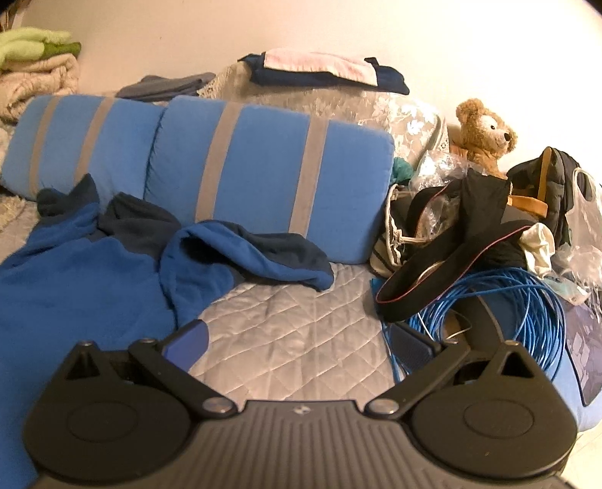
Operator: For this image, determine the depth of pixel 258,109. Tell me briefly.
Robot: Approximately 63.9cm.
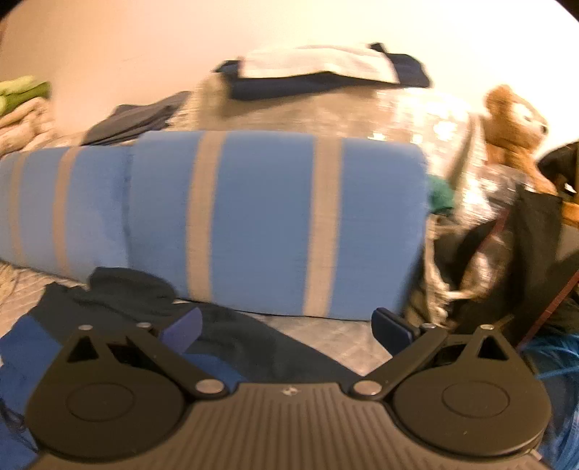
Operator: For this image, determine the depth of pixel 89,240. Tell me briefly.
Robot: Approximately 47.9cm.
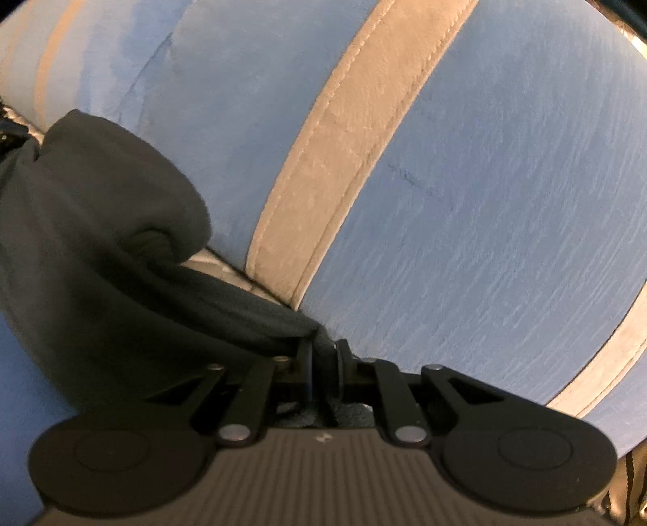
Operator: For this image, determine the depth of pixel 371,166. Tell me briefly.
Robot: Approximately 13.9cm.
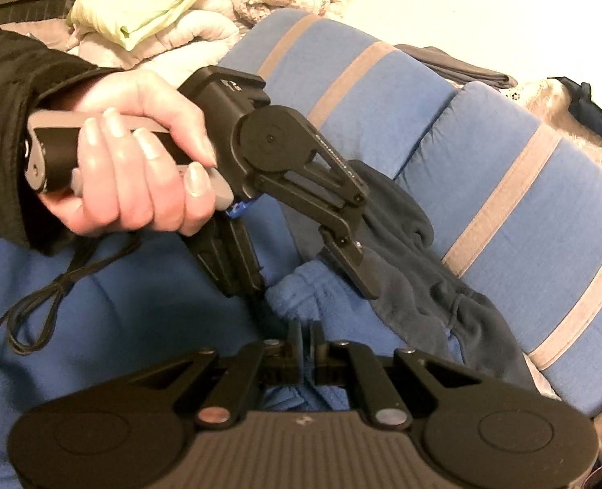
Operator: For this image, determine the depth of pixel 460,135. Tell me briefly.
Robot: Approximately 44.1cm.
